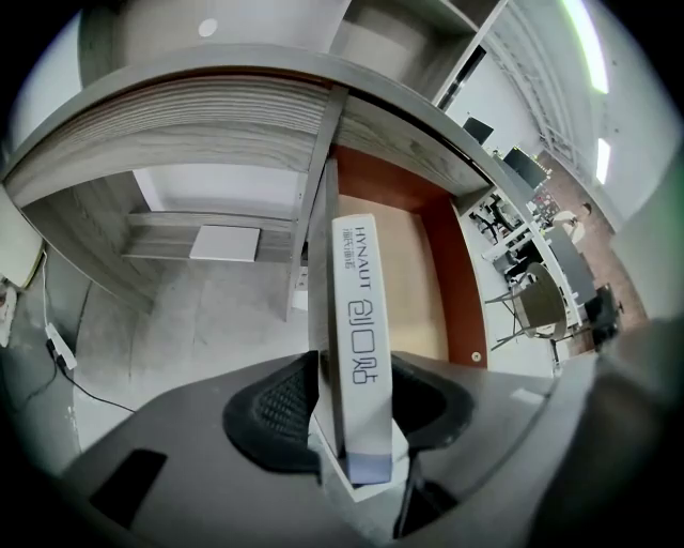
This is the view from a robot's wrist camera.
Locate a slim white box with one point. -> 358,321
